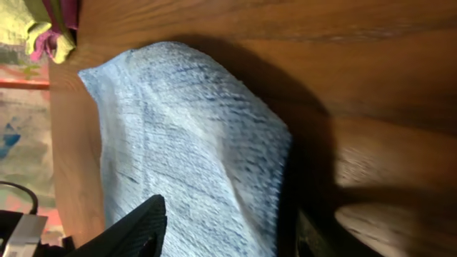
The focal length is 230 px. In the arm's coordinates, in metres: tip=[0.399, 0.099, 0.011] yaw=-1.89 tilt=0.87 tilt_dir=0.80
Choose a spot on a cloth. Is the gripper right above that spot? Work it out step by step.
Cloth: pixel (218, 186)
Spot straight below the gripper: (236, 208)
Offset right in the picture: about -0.029 m
Offset up in the picture: about -0.002 m
Picture right, in the arm's axes = (cos(yaw), sin(yaw)) = (cos(-1.89), sin(-1.89)) = (-0.314, -0.949)
Picture up, in the arm's axes = (-sin(yaw), cos(yaw)) = (0.949, -0.314)
Move = offset right * picture right + offset up * picture up = -0.029 * (-0.314, -0.949) + (-0.002) * (0.949, -0.314) = (0.007, 0.028) m
Goal = tip + move = (0.399, 0.099) + (0.007, 0.028) = (0.406, 0.127) m
Length of the move = sqrt(0.007^2 + 0.028^2) = 0.029 m
Lined up (within 0.02 m)? 0.029 >= 0.02, so no
